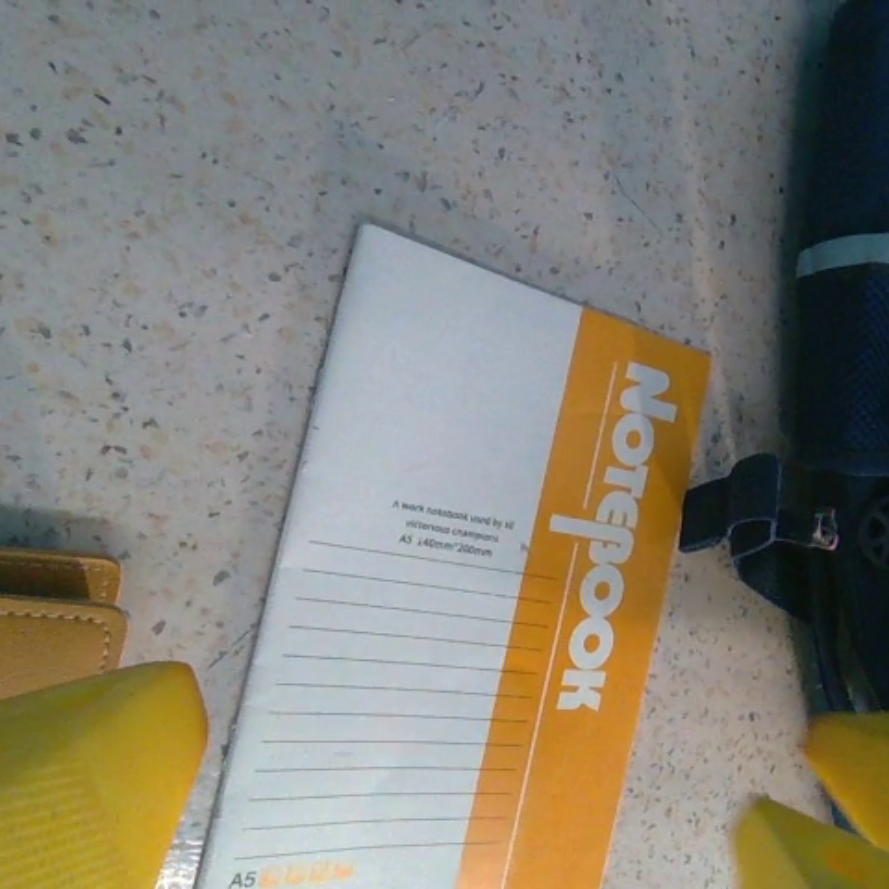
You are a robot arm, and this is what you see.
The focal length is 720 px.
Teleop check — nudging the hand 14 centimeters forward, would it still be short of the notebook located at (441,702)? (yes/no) no
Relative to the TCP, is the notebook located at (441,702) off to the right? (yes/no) no
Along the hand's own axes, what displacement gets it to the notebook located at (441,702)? 3.7 centimeters to the left, 10.2 centimeters down, 9.5 centimeters forward
